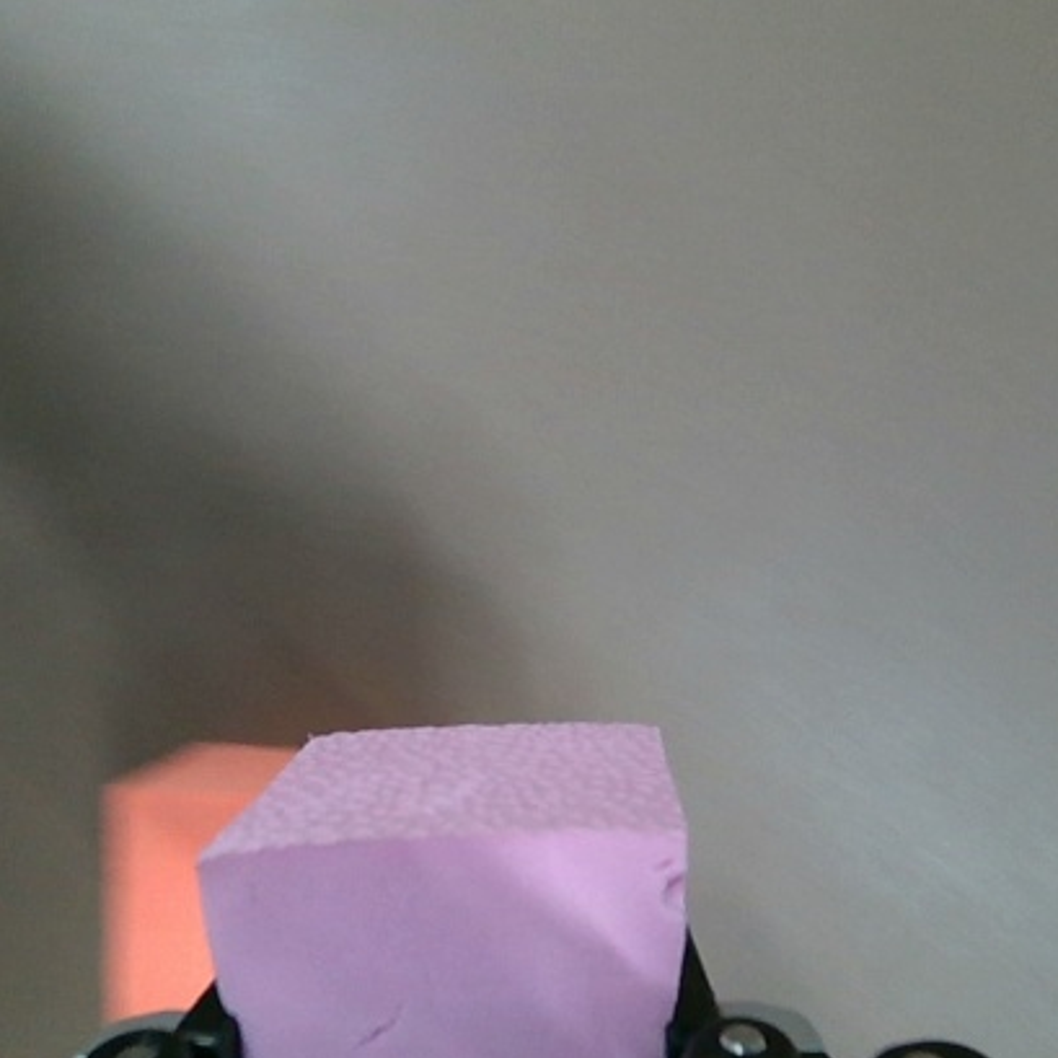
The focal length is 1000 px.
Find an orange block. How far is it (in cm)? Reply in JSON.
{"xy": [161, 810], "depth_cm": 23.1}
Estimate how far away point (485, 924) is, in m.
0.120
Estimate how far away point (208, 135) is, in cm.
28.7
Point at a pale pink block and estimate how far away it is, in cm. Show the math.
Position in the image: (443, 906)
Endpoints: (215, 960), (679, 960)
Span in pixels = 679 - 215 = 464 px
Real span ≈ 5.6 cm
Distance = focal length · real span / span in pixels = 1000 · 5.6 / 464 = 12.1 cm
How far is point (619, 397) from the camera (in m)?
0.286
